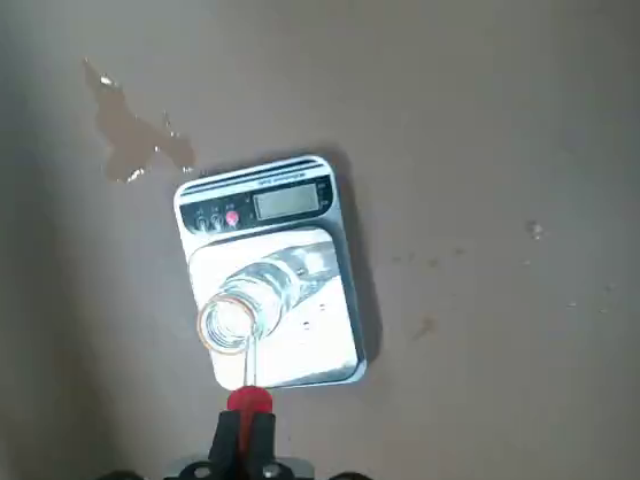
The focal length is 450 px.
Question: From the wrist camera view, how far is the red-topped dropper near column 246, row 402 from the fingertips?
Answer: 0.4 inches

